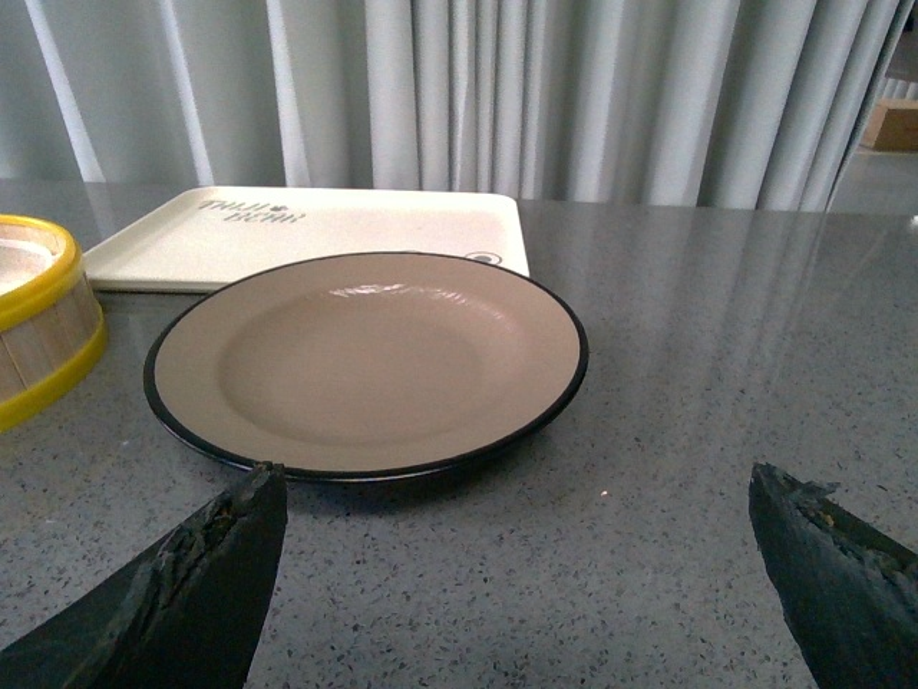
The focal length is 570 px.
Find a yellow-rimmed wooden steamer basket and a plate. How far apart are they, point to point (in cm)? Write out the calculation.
Yellow-rimmed wooden steamer basket: at (52, 326), depth ≈ 32.7 cm
Plate: at (359, 366), depth ≈ 34.5 cm
Difference in the image plane ≈ 17.6 cm
Depth difference = 34.5 - 32.7 = 1.8 cm
Total distance = √(difference in the image plane² + depth difference²) = √(17.6² + 1.8²) = 17.7 cm
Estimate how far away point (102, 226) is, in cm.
62.3
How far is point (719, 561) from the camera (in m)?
0.24
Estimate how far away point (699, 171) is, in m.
0.69
